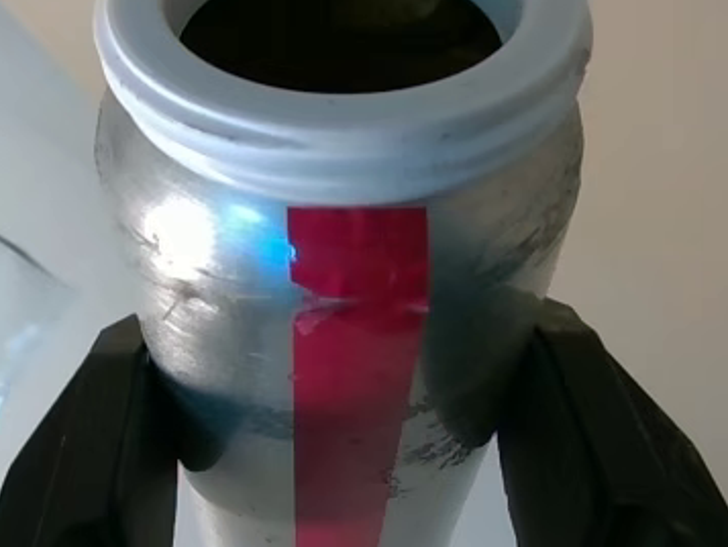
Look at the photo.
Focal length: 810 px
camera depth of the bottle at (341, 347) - 7.7 cm
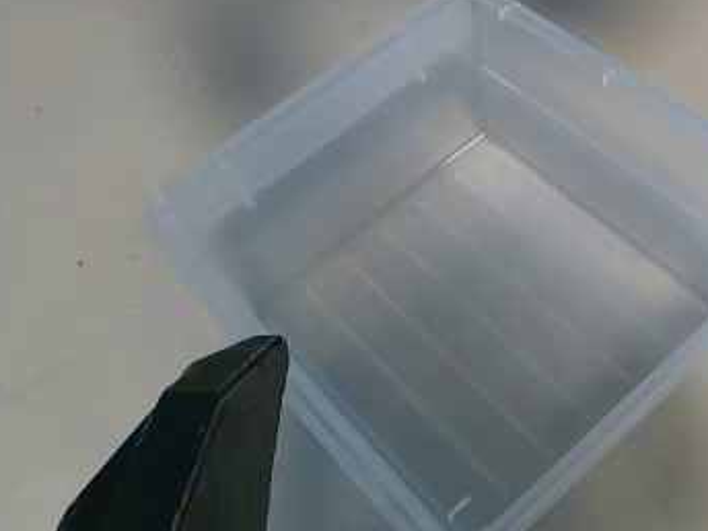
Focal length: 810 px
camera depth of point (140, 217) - 24.2 cm
